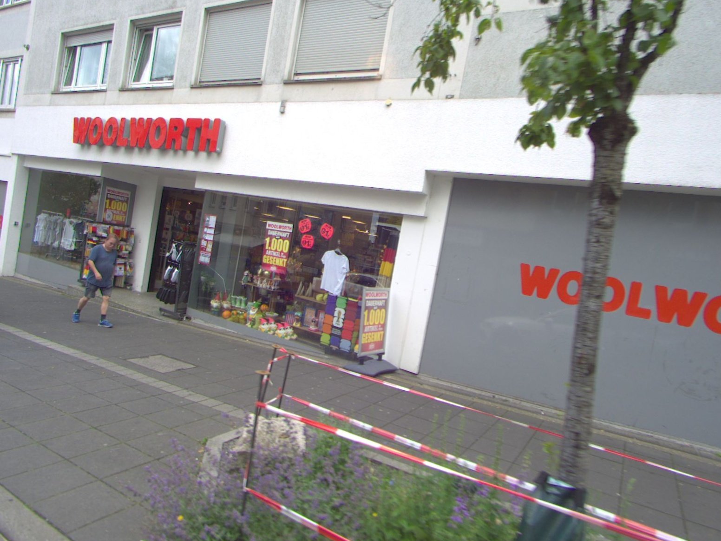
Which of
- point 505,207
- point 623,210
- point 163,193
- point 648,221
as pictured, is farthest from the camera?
point 163,193

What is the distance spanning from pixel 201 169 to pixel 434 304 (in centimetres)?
514

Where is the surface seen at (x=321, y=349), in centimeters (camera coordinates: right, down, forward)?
(-66, 126, 758)

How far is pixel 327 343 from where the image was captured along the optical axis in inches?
292

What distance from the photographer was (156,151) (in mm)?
9377

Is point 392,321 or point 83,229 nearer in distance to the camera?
point 392,321

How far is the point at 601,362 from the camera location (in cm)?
206

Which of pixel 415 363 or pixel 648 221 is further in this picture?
pixel 415 363

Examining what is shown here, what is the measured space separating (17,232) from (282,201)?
31.0 feet

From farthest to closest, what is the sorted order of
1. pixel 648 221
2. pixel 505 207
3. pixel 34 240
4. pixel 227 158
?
pixel 34 240 → pixel 227 158 → pixel 505 207 → pixel 648 221

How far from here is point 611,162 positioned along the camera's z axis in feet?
6.63

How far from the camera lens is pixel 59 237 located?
12.7 meters

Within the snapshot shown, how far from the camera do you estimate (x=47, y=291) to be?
11021 mm

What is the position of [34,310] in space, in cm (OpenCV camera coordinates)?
(-605, 72, 847)

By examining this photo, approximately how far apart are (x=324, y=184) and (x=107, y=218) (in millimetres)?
6669

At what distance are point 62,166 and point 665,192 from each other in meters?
12.8

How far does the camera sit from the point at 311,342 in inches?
319

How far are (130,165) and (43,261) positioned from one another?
180 inches

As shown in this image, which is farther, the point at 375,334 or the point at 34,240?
the point at 34,240

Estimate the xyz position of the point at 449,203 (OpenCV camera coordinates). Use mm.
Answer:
(1250, -907, 6481)

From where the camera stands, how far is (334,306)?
7.43m

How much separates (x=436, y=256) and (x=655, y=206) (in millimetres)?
2650

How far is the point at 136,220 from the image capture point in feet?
38.1
